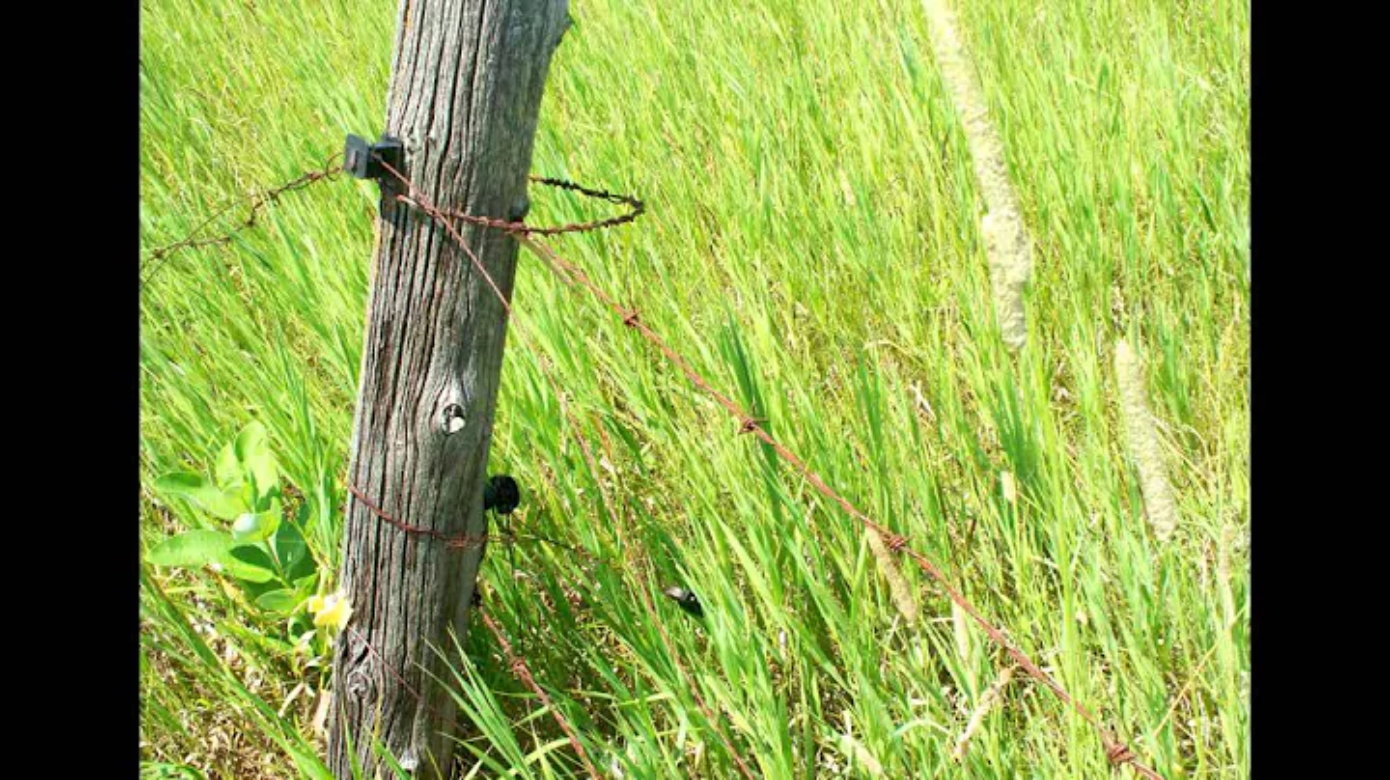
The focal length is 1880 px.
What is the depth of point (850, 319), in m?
1.930
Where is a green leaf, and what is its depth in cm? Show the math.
Position in the image: (201, 493)
Endpoints: (161, 477), (242, 510)
Size in pixels = √((242 - 161)² + (510 - 477)²) = 87 px
Real size ≈ 7.3 cm
Distance = focal length × real size / size in pixels = 1880 × 7.3 / 87 = 157.7 cm
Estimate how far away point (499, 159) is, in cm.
142.5
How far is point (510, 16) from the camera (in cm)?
138.0
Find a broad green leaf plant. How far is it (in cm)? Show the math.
Position in the image: (255, 541)
Endpoints: (190, 472), (327, 653)
Size in pixels = √((327 - 190)² + (653 - 472)²) = 227 px
Real size ≈ 19.1 cm
Distance = focal length × real size / size in pixels = 1880 × 19.1 / 227 = 158.2 cm
